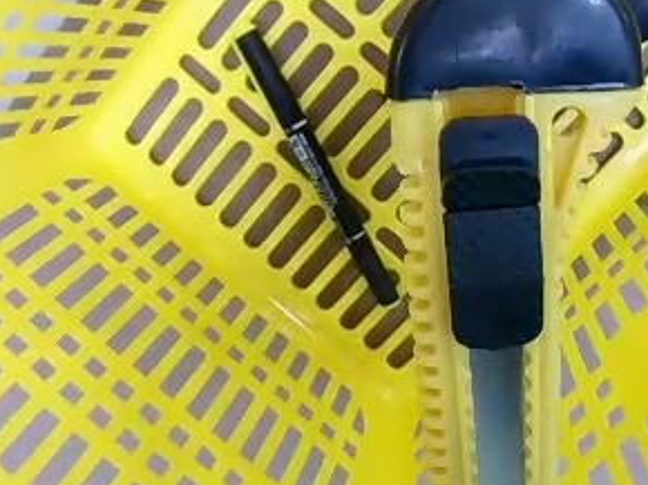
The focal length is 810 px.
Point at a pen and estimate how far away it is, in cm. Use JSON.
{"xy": [316, 164], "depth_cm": 31.8}
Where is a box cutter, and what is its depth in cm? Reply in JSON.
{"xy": [494, 302], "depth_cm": 11.9}
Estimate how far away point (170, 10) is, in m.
0.299
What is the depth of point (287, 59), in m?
0.313
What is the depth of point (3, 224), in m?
0.260
